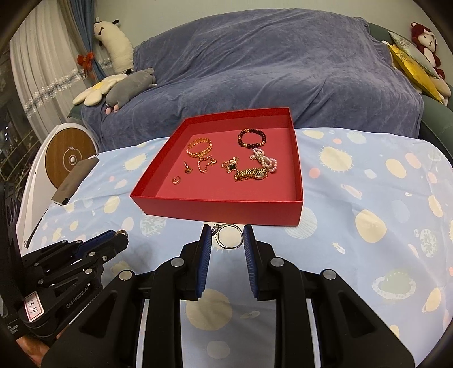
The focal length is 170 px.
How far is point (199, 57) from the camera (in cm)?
95.5
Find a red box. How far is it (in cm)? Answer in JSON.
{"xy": [215, 208], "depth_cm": 20.3}
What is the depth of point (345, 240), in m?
0.17
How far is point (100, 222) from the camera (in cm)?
27.6
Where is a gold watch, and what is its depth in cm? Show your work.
Location: (250, 173)
Edge pixels: (234, 175), (267, 173)
Size in pixels = sqrt((267 - 234)^2 + (175 - 173)^2) = 33 px
Actual size: about 5.0 cm
Depth = focal length * actual size / size in pixels = 170 * 5.0 / 33 = 25.8 cm
